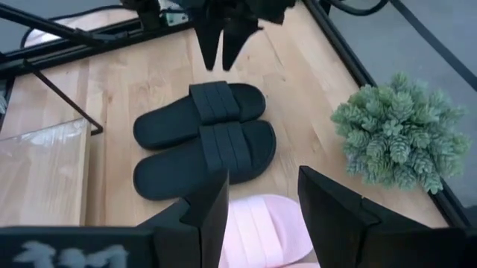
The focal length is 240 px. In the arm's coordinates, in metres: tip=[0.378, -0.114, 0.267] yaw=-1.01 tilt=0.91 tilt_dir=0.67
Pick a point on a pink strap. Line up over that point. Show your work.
Pink strap: pixel (252, 246)
Where the gripper would land: (271, 241)
Gap right in the picture: about -0.025 m
Gap up in the picture: about -0.007 m
Picture right, in the arm's axes = (cos(yaw), sin(yaw)) = (cos(-1.01), sin(-1.01)) = (0.532, -0.847)
Picture up, in the arm's axes = (-sin(yaw), cos(yaw)) = (0.847, 0.532)
Move = gap right * picture right + gap up * picture up = -0.025 * (0.532, -0.847) + (-0.007) * (0.847, 0.532) = (-0.019, 0.017) m
Target = tip + move = (0.378, -0.114) + (-0.019, 0.017) = (0.359, -0.097) m
Distance to move = sqrt((-0.019)^2 + 0.017^2) = 0.025 m
Lined up already (within 0.02 m)? 0.025 >= 0.02, so no
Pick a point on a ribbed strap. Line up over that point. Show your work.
Ribbed strap: pixel (212, 96)
Where the gripper would land: (271, 241)
Gap right in the picture: about -0.086 m
Gap up in the picture: about 0.228 m
Picture right, in the arm's axes = (cos(yaw), sin(yaw)) = (cos(-1.01), sin(-1.01)) = (0.532, -0.847)
Picture up, in the arm's axes = (-sin(yaw), cos(yaw)) = (0.847, 0.532)
Move = gap right * picture right + gap up * picture up = -0.086 * (0.532, -0.847) + 0.228 * (0.847, 0.532) = (0.147, 0.194) m
Target = tip + move = (0.378, -0.114) + (0.147, 0.194) = (0.525, 0.080) m
Distance to move = sqrt(0.147^2 + 0.194^2) = 0.243 m
Lined up already (within 0.02 m)? 0.243 >= 0.02, so no
